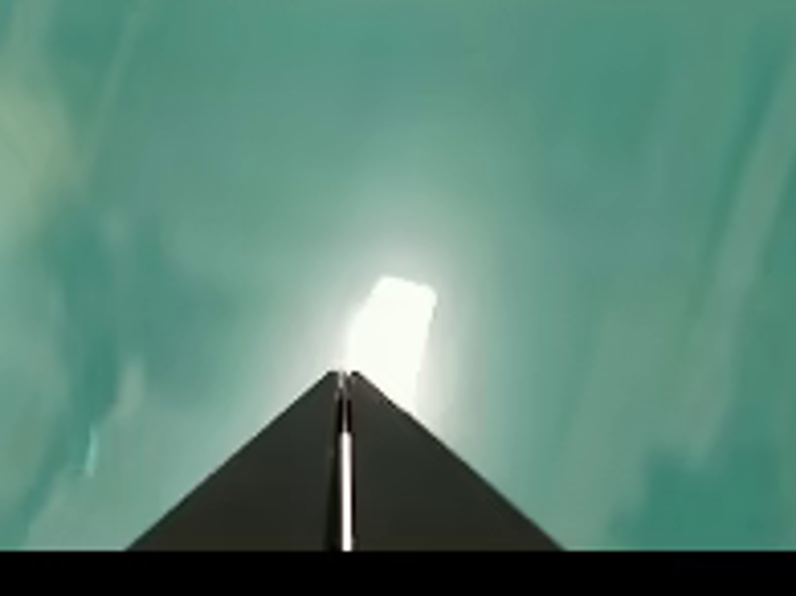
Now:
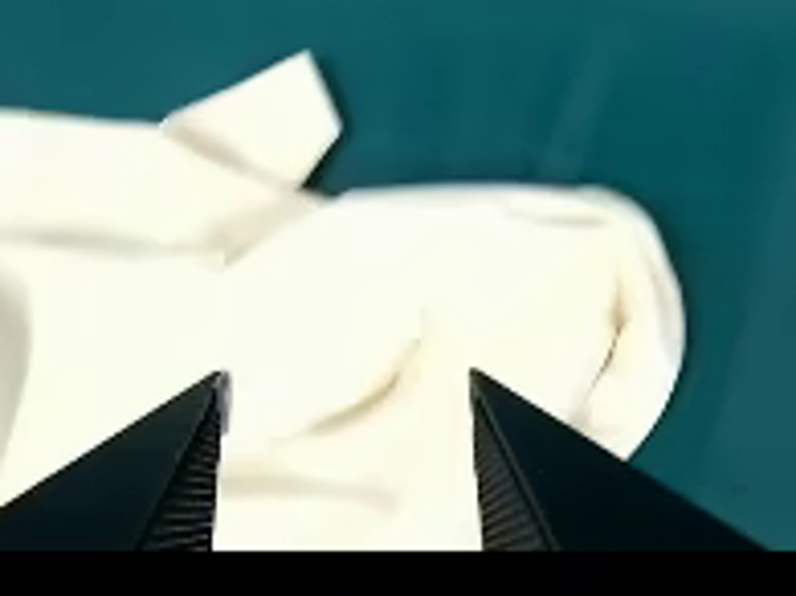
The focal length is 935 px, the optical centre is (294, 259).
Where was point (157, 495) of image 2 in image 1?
on the gripper
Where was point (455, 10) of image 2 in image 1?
out of view
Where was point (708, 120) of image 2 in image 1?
out of view
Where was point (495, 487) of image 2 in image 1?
on the gripper
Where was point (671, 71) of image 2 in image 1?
out of view
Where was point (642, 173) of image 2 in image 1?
out of view
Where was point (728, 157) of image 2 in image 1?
out of view
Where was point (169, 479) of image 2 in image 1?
on the gripper
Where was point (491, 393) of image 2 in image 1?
on the gripper
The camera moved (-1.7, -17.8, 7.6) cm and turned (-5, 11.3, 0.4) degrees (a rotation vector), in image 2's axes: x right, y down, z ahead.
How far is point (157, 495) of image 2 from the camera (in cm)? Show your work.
Match in image 1: it moves with the camera, so can't triangulate
Estimated depth: about 11.9 cm
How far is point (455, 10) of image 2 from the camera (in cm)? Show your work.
Match in image 1: out of view, so can't triangulate
Estimated depth: about 36.4 cm
